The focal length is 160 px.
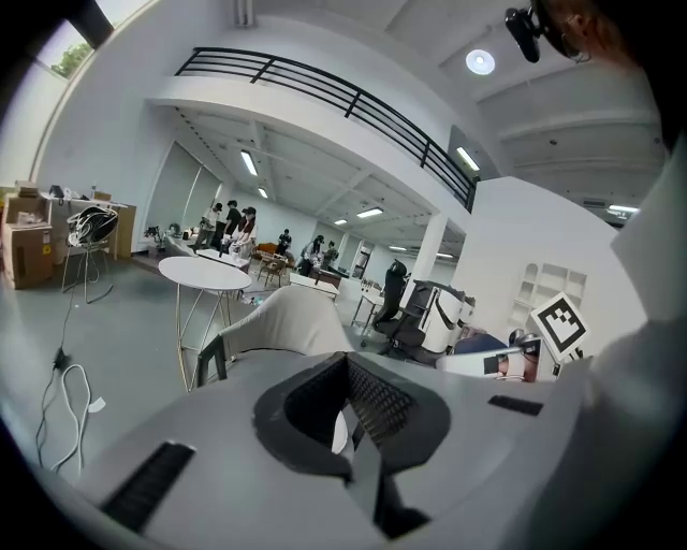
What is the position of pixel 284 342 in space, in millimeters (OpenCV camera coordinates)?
(-232, 270, 597)

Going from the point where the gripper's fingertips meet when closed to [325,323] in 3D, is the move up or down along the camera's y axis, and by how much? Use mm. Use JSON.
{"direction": "down", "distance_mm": 145}

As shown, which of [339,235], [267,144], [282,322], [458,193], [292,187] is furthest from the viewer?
[339,235]

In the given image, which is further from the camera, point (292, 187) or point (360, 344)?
point (292, 187)

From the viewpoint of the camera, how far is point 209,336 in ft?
3.523

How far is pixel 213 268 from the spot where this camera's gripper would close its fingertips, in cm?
103.9

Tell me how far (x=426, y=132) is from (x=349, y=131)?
194.7 cm

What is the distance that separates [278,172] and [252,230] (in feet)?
7.897

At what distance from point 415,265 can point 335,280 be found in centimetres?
207.9

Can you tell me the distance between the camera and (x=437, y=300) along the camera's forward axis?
6.038 ft

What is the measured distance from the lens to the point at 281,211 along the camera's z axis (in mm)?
5333

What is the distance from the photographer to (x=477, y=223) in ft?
8.768

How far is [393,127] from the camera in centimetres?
207.2

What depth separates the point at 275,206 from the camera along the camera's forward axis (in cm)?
524.5

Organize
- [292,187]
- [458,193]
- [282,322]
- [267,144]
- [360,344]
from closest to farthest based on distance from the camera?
[282,322] < [360,344] < [267,144] < [458,193] < [292,187]

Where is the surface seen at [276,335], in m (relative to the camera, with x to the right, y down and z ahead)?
(-0.259, 0.238, 0.580)

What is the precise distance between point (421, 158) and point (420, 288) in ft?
7.444

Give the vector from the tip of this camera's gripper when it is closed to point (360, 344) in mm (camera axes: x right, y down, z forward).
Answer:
(204, 832, 1837)

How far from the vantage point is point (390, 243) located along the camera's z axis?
16.979ft

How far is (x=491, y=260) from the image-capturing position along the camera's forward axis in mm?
2281

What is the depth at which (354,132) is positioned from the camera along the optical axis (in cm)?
176.0

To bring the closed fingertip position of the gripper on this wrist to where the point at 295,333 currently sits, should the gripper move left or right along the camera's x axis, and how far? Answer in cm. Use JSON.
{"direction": "left", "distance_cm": 19.8}

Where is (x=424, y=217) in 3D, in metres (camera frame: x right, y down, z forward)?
(1.910, -1.340, 3.468)

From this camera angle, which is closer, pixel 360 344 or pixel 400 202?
pixel 360 344

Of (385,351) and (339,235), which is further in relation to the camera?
(339,235)

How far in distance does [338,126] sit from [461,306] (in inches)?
110.82

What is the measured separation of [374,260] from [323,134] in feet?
13.411
